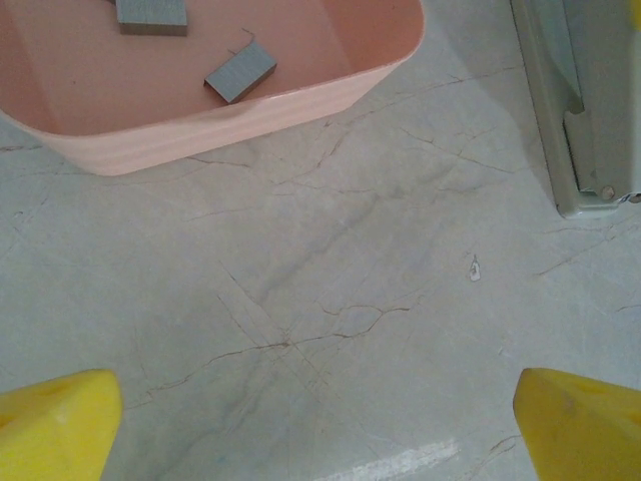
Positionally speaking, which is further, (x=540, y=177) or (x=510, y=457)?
(x=540, y=177)

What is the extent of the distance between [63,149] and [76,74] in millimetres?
53

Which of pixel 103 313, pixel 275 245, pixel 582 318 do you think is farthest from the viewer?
pixel 582 318

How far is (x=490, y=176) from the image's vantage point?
18.3 centimetres

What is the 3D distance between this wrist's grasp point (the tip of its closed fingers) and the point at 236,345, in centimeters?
5.1

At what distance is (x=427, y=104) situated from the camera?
0.591ft

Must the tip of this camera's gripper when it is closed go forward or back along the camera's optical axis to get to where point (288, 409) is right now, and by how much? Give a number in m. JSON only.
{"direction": "forward", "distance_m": 0.044}

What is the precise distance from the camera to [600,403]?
71 mm

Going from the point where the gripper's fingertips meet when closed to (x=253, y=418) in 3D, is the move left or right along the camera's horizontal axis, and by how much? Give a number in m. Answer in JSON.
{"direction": "left", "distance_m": 0.021}

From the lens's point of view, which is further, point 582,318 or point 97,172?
point 582,318

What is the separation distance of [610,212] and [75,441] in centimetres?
23.7

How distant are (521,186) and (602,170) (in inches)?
1.30

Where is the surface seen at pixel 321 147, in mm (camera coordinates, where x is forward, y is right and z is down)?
(160, 3, -38)

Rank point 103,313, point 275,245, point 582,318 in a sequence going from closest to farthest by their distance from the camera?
point 103,313, point 275,245, point 582,318

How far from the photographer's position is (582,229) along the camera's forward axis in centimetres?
19.4

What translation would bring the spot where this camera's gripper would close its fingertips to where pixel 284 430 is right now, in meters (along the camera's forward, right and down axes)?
(0.042, -0.011, 0.030)

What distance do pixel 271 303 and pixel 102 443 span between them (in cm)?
6.8

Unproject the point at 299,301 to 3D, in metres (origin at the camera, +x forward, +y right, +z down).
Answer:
(0.145, -0.005, 0.022)

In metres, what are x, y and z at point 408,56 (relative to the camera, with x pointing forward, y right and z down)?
(0.125, 0.030, -0.059)

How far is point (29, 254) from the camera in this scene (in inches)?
4.84

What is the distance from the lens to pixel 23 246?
12.3cm

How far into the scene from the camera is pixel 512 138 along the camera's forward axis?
0.192 m

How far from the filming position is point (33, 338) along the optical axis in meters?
0.119

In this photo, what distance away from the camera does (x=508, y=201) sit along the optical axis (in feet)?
0.602

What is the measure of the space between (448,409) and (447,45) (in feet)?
0.547

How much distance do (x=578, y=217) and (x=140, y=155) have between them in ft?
0.650

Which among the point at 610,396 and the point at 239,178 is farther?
the point at 239,178
